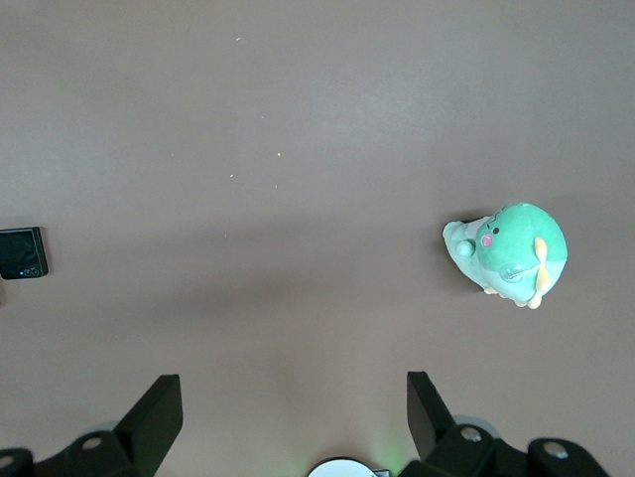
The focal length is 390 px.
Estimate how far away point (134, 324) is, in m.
0.666
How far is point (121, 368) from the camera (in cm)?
68.5
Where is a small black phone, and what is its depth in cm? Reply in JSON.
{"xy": [23, 253], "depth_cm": 62.4}
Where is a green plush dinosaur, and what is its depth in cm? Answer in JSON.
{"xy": [509, 251], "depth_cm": 46.0}
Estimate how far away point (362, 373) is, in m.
0.678
